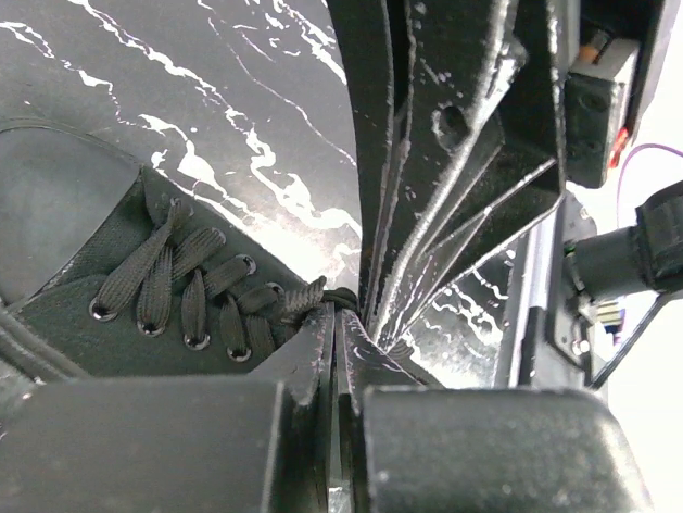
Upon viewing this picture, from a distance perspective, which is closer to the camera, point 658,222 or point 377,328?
point 377,328

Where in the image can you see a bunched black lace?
(320, 295)

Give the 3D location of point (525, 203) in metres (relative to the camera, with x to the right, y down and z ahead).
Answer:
(0.059, -0.017, 0.136)

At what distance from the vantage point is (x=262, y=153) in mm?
251

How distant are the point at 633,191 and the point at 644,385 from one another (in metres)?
0.293

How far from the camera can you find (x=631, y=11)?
0.299ft

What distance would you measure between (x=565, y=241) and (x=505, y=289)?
0.118 m

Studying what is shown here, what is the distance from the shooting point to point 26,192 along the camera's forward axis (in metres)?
0.138

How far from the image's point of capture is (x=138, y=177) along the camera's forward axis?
0.527ft

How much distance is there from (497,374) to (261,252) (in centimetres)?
22.8

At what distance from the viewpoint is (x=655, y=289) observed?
0.363m

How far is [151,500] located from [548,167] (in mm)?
122

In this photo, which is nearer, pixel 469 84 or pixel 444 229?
pixel 469 84

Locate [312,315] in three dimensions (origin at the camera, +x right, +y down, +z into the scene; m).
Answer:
(-0.009, 0.018, 0.125)

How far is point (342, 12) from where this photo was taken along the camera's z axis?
3.72 inches

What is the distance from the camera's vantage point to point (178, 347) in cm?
15.5

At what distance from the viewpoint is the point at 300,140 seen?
272mm
